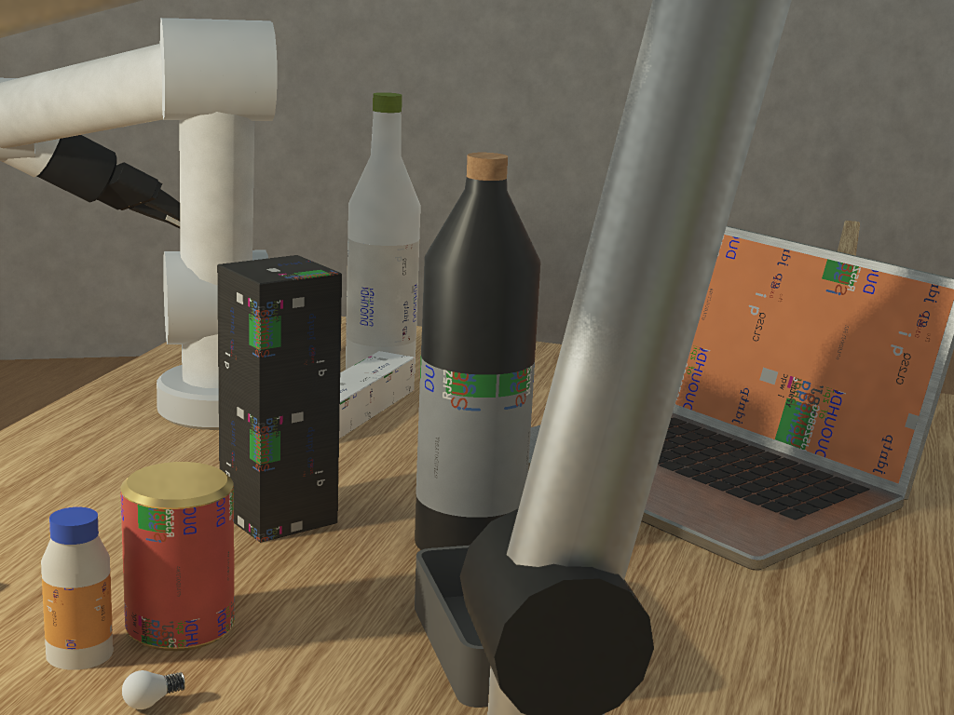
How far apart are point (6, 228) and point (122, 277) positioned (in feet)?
1.08

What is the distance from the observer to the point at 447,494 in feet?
3.52

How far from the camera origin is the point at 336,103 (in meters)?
3.87

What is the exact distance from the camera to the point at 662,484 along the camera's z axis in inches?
48.33

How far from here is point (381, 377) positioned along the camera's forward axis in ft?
4.58

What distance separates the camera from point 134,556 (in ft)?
3.02

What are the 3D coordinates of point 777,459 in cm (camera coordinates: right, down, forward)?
(27.9, 9.5, 129.9)

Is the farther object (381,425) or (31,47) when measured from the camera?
(31,47)

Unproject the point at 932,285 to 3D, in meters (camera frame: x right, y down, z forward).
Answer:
(0.400, -0.063, 1.231)

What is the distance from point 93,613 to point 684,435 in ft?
2.09

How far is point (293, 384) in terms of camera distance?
1084mm

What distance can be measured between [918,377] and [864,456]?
0.09 m

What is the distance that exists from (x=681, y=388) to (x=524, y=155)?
2.71 m

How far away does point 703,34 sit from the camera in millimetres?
610

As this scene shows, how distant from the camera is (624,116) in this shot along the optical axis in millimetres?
642

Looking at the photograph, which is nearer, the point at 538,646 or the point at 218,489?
the point at 538,646

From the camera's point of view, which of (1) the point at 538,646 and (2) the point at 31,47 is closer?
(1) the point at 538,646
